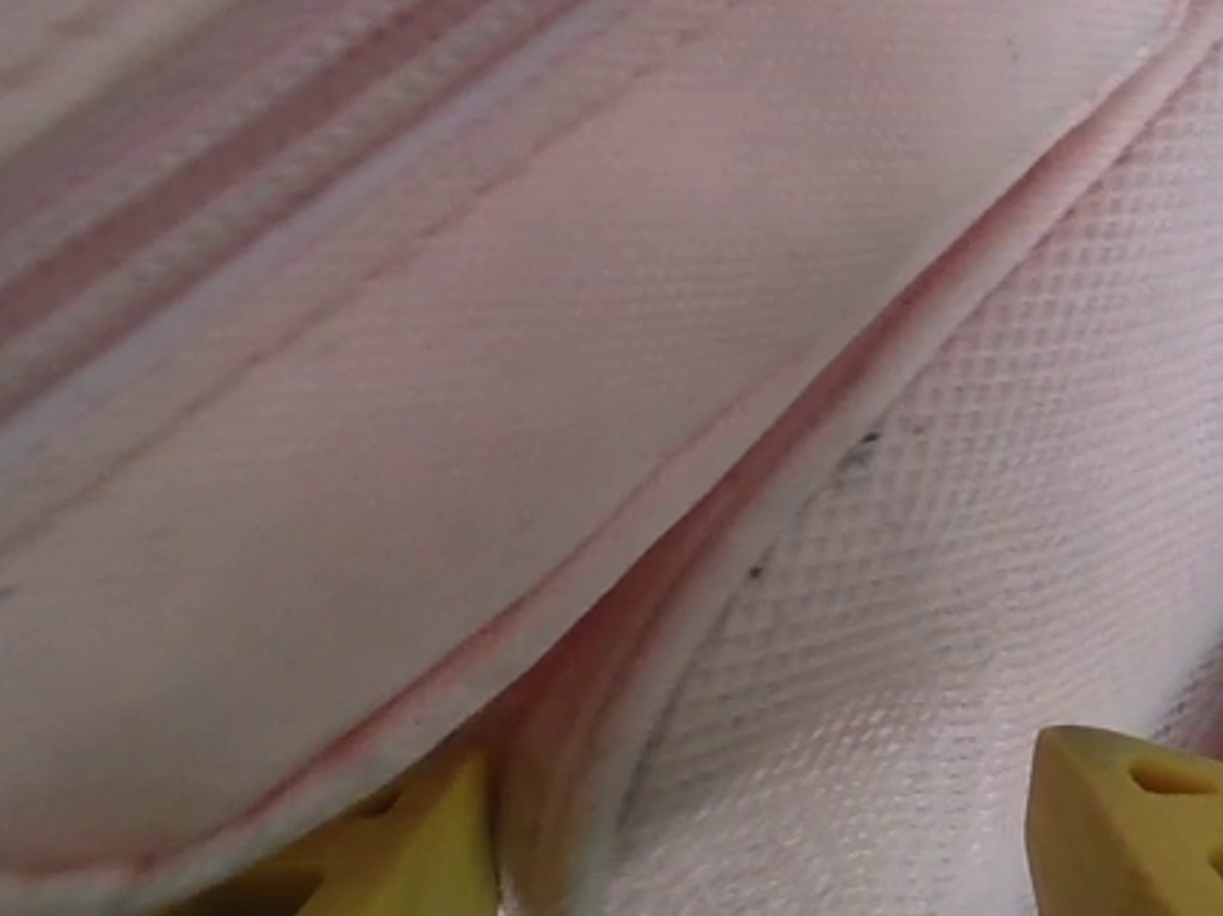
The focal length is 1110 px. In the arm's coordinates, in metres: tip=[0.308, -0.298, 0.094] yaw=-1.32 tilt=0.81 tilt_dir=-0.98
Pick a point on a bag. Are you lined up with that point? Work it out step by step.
Bag: pixel (925, 553)
Where the gripper would land if it went straight down: (754, 781)
Gap right in the image ≈ 0.015 m
Gap up in the image ≈ 0.019 m
Image right, in the arm's axes = (cos(yaw), sin(yaw)) = (cos(-1.32), sin(-1.32)) = (0.248, -0.969)
Image up, in the arm's axes = (-sin(yaw), cos(yaw)) = (0.969, 0.248)
Move = gap right × image right + gap up × image up = 0.015 × (0.248, -0.969) + 0.019 × (0.969, 0.248) = (0.022, -0.010) m
Target = tip + move = (0.308, -0.298) + (0.022, -0.010) = (0.330, -0.308) m
Length of the move = √(0.022² + (-0.010)²) = 0.024 m
Lined up (within 0.02 m)? 0.024 ≥ 0.02, so no
